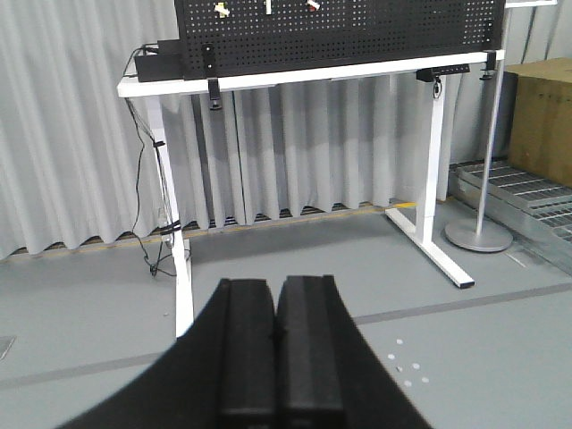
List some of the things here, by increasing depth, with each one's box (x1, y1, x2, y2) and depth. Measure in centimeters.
1. black pegboard: [175, 0, 505, 80]; 127.4 cm
2. black cable: [433, 76, 442, 100]; 162.8 cm
3. grey metal rack: [450, 161, 572, 274]; 185.1 cm
4. black cable: [125, 98, 176, 277]; 191.5 cm
5. grey corrugated curtain: [0, 0, 572, 258]; 195.0 cm
6. metal pole stand: [445, 9, 513, 253]; 195.3 cm
7. cardboard box: [507, 58, 572, 187]; 203.4 cm

